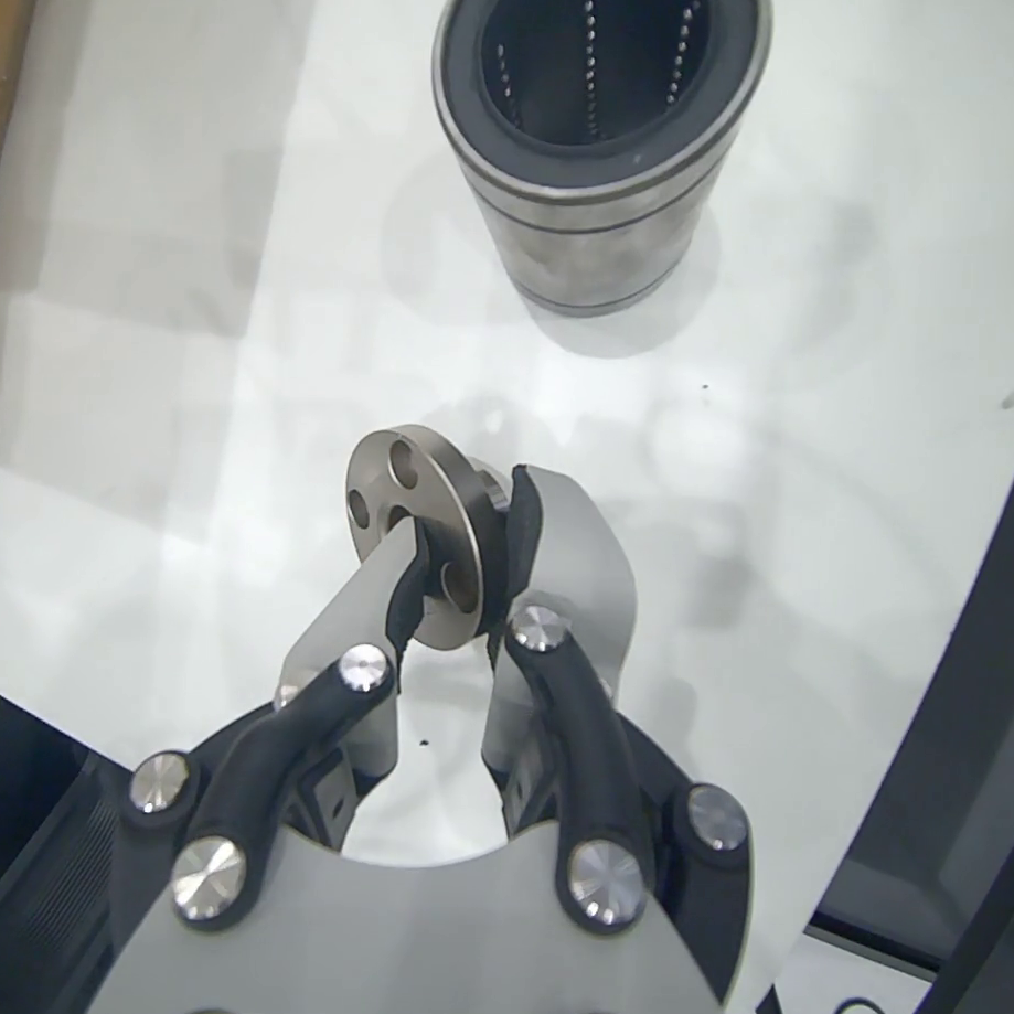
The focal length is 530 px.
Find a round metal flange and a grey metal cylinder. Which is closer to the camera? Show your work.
Round metal flange: pixel (402, 473), depth: about 13.0 cm
Grey metal cylinder: pixel (594, 85), depth: about 9.8 cm
Comparison: 9.8 < 13.0
Answer: grey metal cylinder
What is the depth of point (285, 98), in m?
0.164
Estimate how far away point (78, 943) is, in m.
0.536
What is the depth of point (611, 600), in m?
0.098
